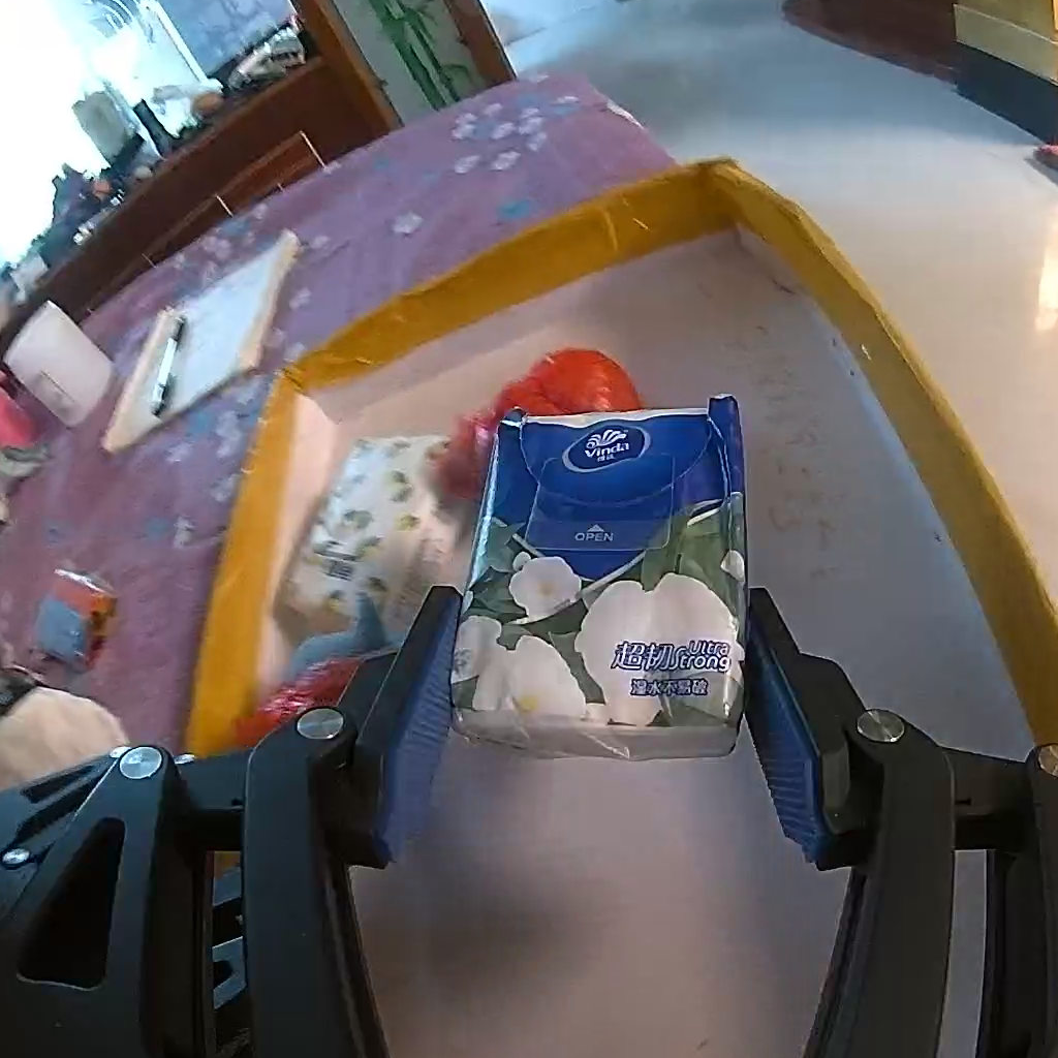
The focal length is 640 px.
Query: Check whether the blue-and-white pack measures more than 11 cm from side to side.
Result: nope
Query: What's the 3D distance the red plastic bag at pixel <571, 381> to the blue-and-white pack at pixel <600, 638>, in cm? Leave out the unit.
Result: 11.3
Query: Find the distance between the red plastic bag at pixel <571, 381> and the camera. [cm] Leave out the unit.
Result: 20.3
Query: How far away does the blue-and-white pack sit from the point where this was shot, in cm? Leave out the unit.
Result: 10.3
